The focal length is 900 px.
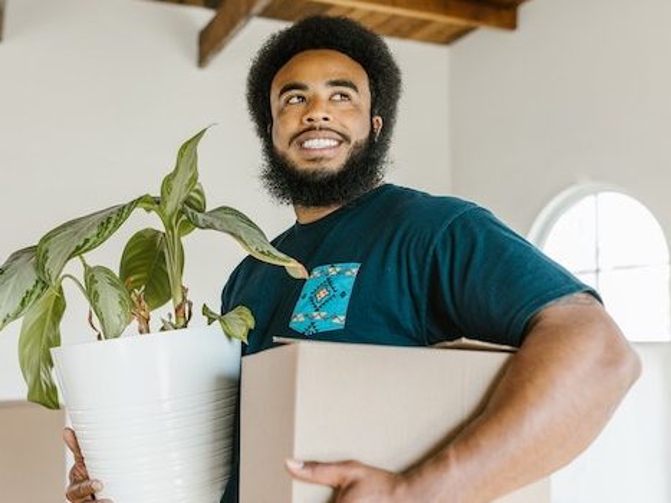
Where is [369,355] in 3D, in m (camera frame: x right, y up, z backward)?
(0.03, -0.09, -0.79)

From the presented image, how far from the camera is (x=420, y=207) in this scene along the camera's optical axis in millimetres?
1118

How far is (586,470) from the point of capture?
3144 millimetres

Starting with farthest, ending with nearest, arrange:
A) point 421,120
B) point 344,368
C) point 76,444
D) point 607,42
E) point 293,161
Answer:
point 421,120, point 607,42, point 293,161, point 76,444, point 344,368

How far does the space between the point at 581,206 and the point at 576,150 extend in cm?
29

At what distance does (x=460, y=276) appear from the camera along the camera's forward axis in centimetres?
101

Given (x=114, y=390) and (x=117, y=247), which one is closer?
(x=114, y=390)

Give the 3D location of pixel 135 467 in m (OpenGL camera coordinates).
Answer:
(-0.21, -0.23, -0.94)

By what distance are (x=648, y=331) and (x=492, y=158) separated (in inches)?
47.8

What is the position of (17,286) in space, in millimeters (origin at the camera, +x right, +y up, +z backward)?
(-335, -37, -936)

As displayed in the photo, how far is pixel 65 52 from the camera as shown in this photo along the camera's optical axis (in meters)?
4.04

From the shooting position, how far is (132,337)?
929 millimetres

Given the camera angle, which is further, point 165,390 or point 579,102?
point 579,102

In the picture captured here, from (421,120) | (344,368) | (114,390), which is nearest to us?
(344,368)

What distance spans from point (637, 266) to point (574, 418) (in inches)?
122

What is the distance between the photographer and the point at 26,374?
1.14 metres

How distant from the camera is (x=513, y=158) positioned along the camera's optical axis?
4304 millimetres

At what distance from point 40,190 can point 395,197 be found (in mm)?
3042

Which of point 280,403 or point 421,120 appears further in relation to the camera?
point 421,120

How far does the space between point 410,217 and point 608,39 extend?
2.99 m

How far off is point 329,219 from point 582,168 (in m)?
2.80

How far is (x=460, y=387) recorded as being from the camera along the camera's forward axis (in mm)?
826

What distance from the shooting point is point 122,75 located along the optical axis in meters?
4.16
